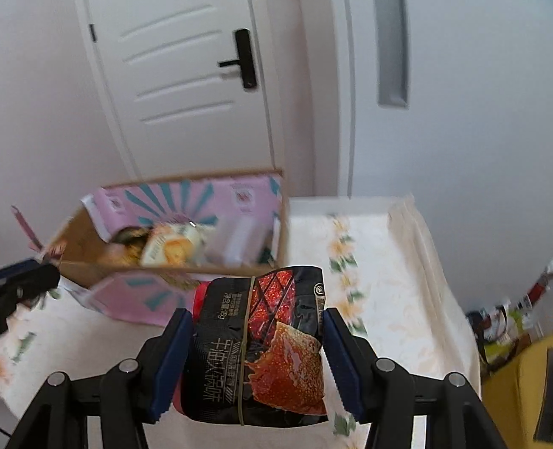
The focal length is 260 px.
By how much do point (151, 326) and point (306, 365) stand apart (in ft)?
0.82

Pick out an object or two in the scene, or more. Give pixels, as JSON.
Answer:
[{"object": "yellow container", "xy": [525, 386]}]

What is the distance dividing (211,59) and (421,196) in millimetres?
978

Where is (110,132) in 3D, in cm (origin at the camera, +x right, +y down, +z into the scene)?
(-84.5, -50.7, 109.6)

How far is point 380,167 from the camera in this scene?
372 mm

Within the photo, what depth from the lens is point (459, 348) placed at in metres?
0.19

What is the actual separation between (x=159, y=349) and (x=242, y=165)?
48.64 inches

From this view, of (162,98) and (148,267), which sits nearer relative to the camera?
(148,267)

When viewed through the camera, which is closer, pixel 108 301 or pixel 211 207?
pixel 108 301

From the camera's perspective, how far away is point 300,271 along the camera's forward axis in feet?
0.42

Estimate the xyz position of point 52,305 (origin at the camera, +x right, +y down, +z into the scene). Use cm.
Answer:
(-37.1, 12.7, 29.7)

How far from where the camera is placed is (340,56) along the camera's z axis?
27.5cm

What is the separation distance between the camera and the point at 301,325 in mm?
108

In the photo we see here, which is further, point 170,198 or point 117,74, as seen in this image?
point 117,74

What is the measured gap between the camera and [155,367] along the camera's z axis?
0.07m

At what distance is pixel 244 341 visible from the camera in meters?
0.10

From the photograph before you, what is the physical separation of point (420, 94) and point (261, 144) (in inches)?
37.20

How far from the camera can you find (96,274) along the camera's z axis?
8.84 inches
